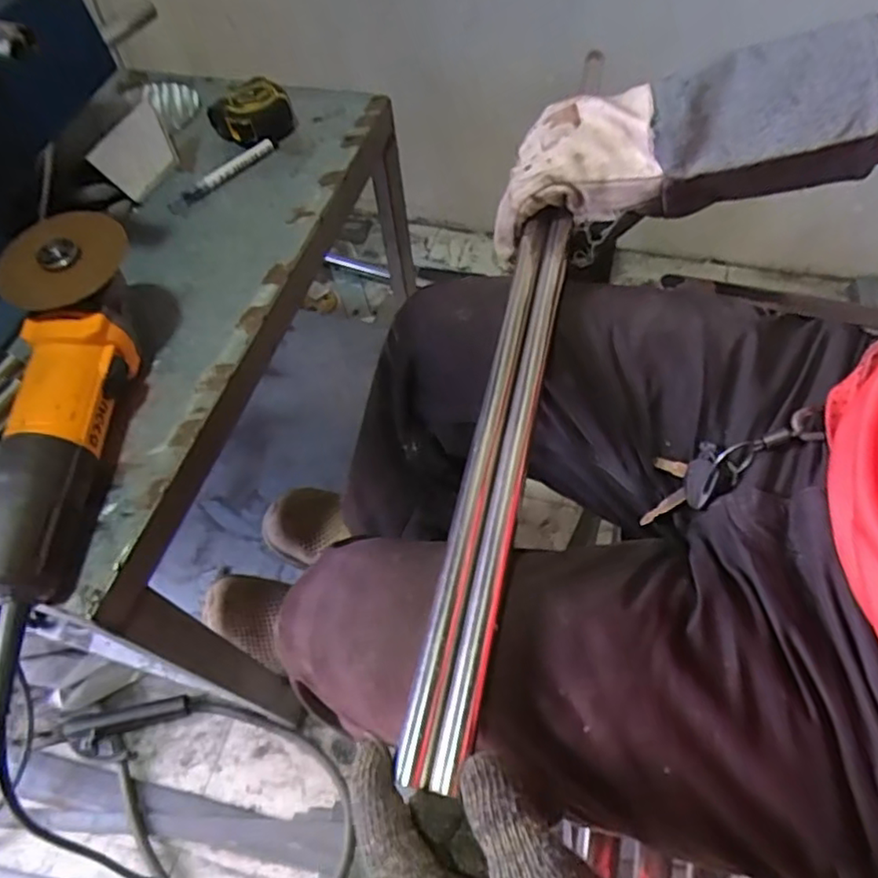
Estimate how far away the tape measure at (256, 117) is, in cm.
68.7
